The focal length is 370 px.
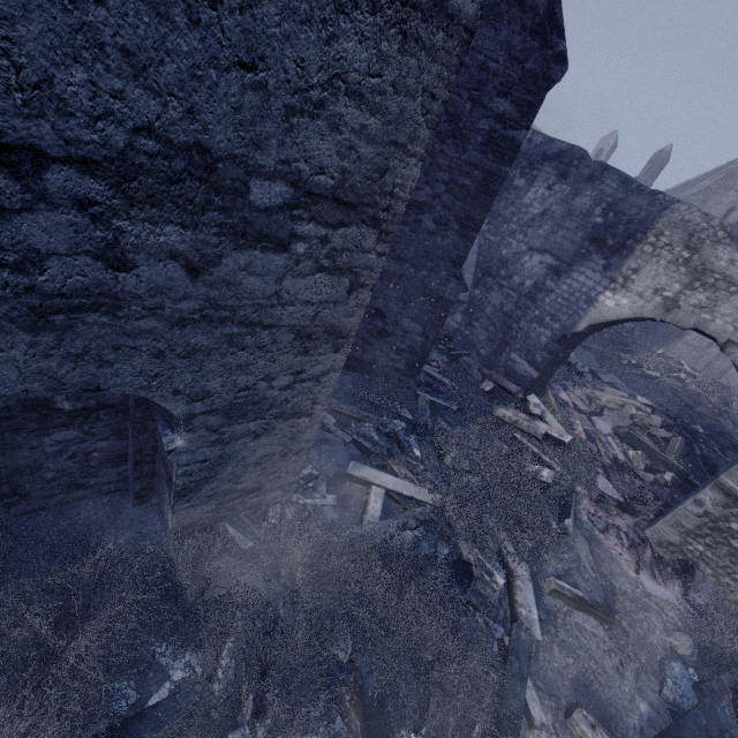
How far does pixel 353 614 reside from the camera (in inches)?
124

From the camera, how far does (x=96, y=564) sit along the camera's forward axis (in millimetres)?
2699

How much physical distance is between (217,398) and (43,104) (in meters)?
1.64

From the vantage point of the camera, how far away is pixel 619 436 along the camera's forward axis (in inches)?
332

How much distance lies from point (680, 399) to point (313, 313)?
14.2 m

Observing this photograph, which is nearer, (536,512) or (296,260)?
(296,260)

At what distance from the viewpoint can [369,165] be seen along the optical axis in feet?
6.62

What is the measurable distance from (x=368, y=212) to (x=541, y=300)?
5.89m

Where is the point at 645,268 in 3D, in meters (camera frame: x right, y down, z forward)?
(4.32, -1.58, 5.77)

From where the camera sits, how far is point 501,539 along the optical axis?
179 inches

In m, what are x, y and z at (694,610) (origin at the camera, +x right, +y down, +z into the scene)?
(4.35, 3.22, 4.93)

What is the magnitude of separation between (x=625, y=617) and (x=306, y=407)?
15.7 ft

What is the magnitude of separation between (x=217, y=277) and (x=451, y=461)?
4282mm

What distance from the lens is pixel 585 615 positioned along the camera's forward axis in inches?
169

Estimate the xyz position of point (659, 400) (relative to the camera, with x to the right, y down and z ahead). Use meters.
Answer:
(8.90, 0.97, 11.33)

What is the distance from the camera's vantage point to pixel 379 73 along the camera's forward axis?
1747 millimetres

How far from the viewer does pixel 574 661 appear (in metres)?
3.84

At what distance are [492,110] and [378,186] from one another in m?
3.56

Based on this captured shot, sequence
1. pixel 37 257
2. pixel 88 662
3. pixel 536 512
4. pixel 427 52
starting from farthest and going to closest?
pixel 536 512 > pixel 88 662 > pixel 427 52 > pixel 37 257

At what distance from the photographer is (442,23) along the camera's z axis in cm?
176

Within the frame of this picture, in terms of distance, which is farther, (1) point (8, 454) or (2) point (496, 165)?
(2) point (496, 165)

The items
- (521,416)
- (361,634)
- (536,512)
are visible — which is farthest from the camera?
(521,416)

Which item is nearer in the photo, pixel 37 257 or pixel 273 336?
pixel 37 257
